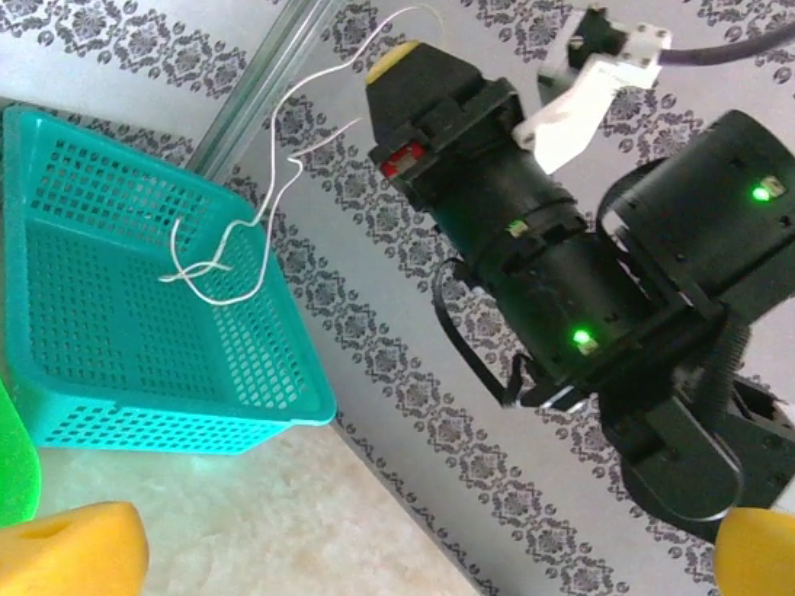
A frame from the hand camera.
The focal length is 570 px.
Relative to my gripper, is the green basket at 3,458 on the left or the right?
left

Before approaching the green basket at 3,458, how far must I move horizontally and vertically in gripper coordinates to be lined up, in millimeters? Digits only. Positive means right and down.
[-232, 129]

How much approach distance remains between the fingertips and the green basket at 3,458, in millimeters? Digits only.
175

